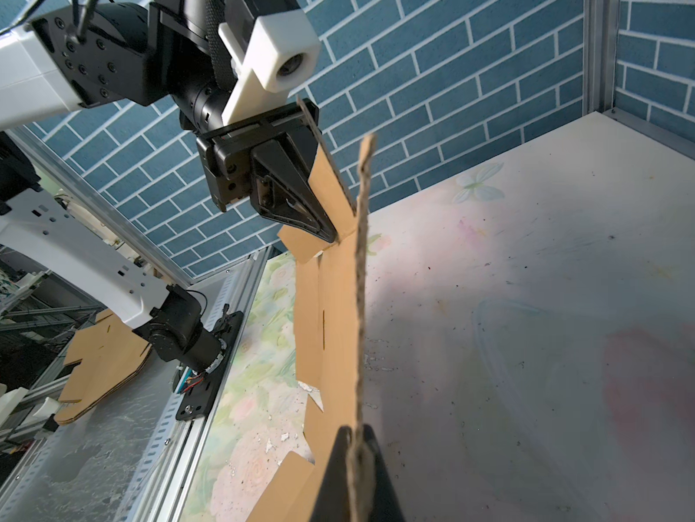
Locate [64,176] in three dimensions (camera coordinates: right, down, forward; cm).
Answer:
(-62.8, -17.4, 66.8)

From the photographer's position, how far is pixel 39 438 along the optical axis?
662 millimetres

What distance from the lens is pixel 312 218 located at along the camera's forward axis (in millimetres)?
229

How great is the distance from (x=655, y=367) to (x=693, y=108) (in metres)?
0.364

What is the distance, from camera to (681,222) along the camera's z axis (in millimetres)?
317

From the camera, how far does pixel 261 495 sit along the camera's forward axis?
0.308 metres

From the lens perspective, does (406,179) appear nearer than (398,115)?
No

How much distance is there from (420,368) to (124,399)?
2.085 ft

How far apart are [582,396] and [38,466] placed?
3.145 ft

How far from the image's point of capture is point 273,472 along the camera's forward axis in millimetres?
347

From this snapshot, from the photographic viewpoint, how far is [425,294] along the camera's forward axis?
0.418 meters

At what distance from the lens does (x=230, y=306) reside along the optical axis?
652 mm

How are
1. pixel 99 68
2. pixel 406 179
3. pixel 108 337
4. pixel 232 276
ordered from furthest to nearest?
pixel 108 337
pixel 232 276
pixel 406 179
pixel 99 68

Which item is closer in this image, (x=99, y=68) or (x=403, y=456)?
(x=99, y=68)

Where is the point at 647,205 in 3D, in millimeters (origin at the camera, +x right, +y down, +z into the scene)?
(360, -63, 350)

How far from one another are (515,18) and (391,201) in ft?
1.165

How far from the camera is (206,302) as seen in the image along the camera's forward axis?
28.59 inches

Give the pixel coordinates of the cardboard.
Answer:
(333, 316)
